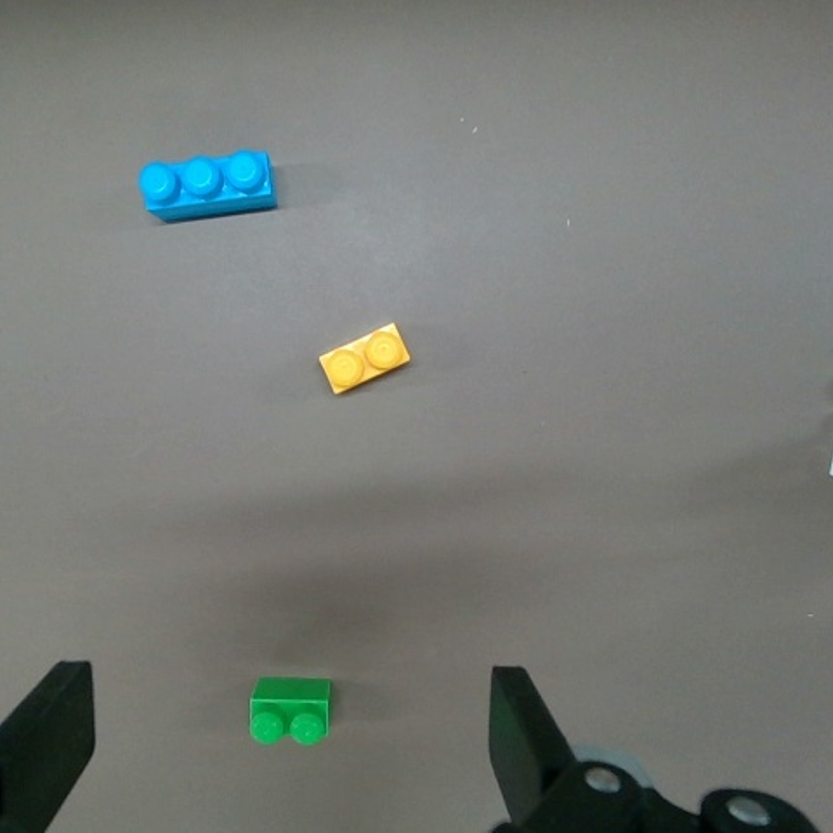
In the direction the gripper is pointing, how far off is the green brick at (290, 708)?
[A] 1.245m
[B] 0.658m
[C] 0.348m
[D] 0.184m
C

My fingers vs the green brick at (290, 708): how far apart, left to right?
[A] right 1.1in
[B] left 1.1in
B

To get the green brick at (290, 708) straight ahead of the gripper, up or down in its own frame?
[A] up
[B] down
B

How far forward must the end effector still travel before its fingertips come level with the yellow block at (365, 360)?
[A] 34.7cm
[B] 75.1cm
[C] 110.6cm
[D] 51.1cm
A

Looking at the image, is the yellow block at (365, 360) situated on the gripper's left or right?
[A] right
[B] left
A

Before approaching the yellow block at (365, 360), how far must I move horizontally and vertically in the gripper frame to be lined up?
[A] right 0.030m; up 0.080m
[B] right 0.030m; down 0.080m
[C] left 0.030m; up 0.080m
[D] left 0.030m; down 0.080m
A

